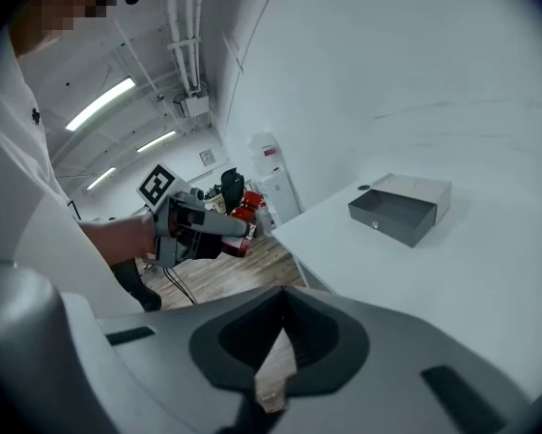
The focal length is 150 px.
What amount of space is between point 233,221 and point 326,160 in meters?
0.921

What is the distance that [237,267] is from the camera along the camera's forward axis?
1763 mm

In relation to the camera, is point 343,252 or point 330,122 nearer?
point 343,252

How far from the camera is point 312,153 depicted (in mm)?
1004

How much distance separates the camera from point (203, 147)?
15.838ft

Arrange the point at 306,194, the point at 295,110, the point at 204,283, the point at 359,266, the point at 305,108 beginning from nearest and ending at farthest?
the point at 359,266 < the point at 305,108 < the point at 295,110 < the point at 306,194 < the point at 204,283

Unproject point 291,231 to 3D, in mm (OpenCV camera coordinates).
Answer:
(77, 56, 551)

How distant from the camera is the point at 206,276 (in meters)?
1.825

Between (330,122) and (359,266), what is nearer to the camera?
(359,266)

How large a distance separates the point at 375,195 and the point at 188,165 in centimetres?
580.6

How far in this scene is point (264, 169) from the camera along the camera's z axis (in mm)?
1509

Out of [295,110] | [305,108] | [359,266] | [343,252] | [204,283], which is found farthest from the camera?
[204,283]

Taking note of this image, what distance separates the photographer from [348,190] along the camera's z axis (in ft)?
2.116

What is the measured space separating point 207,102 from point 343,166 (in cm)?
406.6

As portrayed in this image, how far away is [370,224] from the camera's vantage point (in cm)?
36.5

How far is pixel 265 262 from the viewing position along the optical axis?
5.340 feet

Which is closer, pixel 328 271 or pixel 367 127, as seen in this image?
pixel 328 271

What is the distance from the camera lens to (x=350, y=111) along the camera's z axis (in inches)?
21.91

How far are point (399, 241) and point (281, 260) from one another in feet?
4.431

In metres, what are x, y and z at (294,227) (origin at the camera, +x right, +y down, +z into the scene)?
(0.091, 0.042, 0.569)

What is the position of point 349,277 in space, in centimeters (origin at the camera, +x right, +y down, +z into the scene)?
(16.9, 13.4, 27.8)

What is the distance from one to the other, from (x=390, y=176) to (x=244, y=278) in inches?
61.30

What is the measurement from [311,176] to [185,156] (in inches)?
207.43
